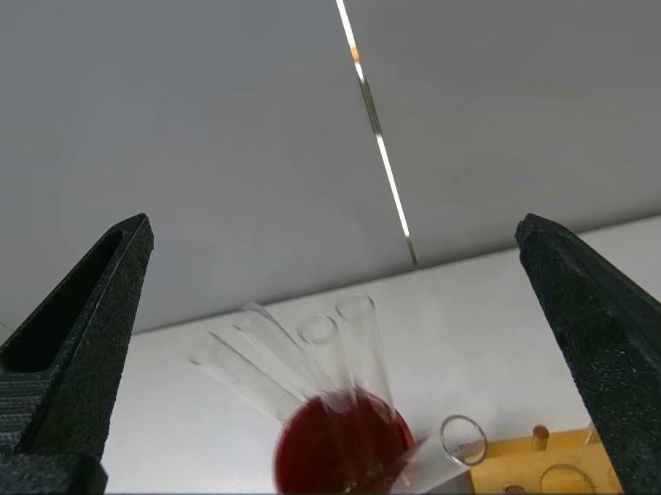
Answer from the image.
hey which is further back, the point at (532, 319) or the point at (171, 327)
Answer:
The point at (171, 327), by depth.
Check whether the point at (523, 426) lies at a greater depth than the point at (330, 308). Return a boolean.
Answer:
false
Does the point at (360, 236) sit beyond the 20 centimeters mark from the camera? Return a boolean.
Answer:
true
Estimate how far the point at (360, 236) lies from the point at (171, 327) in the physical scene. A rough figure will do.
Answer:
That's roughly 23 centimeters.
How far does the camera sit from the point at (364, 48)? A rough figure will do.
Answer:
Close to 27 centimeters.
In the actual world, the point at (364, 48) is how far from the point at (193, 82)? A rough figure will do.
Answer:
Close to 10 centimeters.
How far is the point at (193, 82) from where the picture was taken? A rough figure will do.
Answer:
28 centimeters or so.
